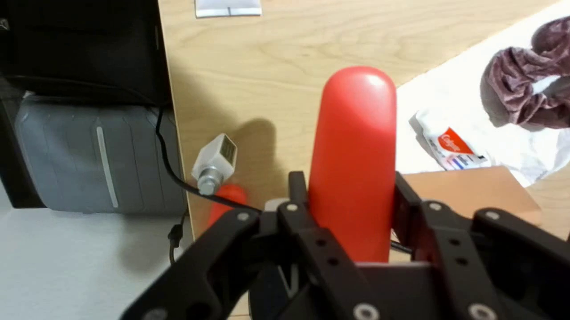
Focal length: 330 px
Operator: Estimate the distance from the camera to the spot at pixel <320, 54>. Give it in centimetres. Round it.
Robot: 29 cm
Operator: Roughly how far is the spot at pixel <248, 306> from the spot at pixel <320, 54> in the actual scene (centimetres)? Round it.
Robot: 32 cm
Operator: How much is the distance from the spot at pixel <437, 308> to the spot at pixel <186, 252> (centimetres)? Round it.
Robot: 7 cm
Operator: What's the depth to the spot at pixel <327, 202> (centimetres)? Round it.
Robot: 15 cm
Operator: what depth is the spot at pixel <437, 308> at
Give it in centimetres. Round it.
Robot: 8 cm
